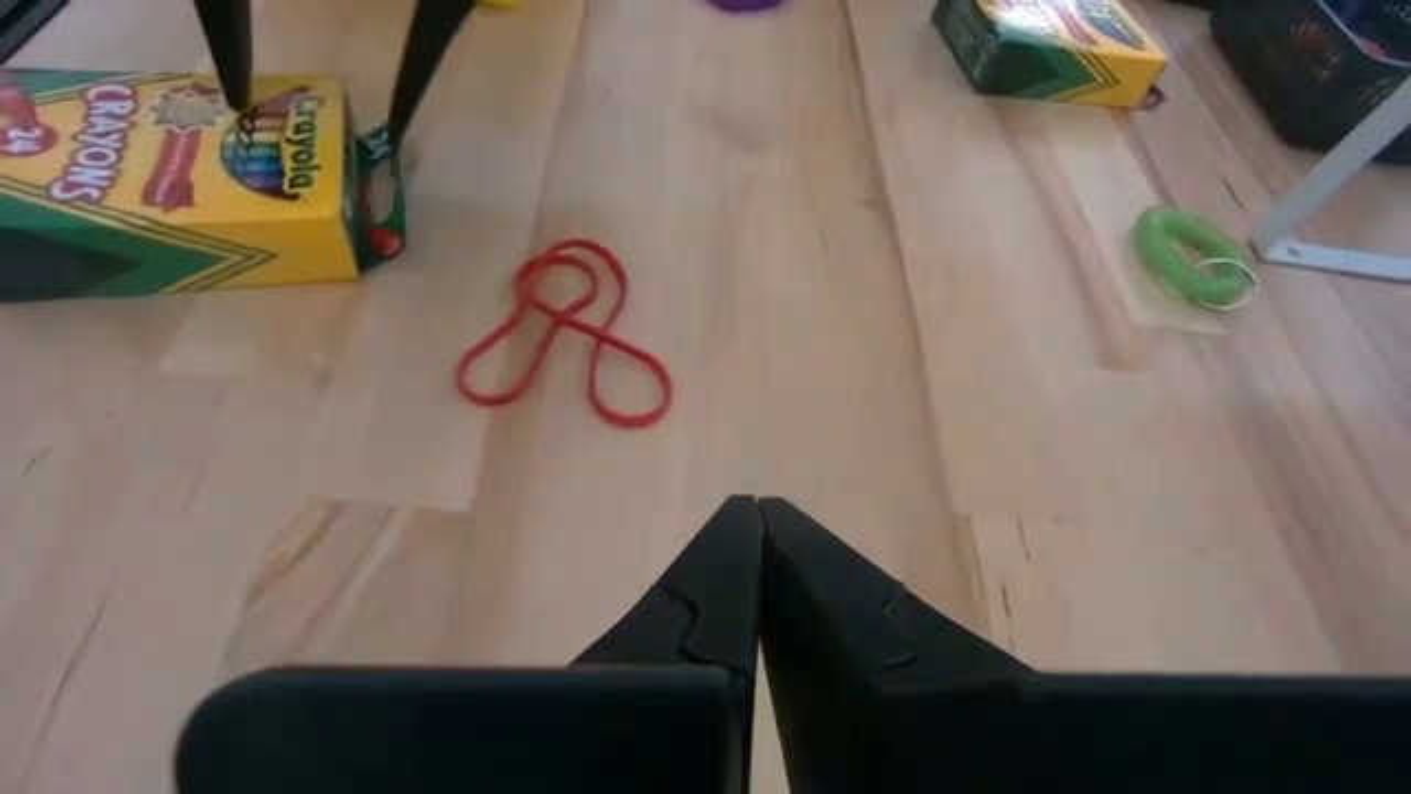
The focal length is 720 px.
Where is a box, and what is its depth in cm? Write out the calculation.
Location: (1065, 51)
Endpoints: (955, 54), (1162, 54)
Span in the image = 1162 - 955 = 207 px
True span ≈ 10.2 cm
Depth = focal length · true span / span in the image = 720 · 10.2 / 207 = 35.5 cm
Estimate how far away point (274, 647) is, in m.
0.162
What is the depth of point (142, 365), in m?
0.197
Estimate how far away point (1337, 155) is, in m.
0.281
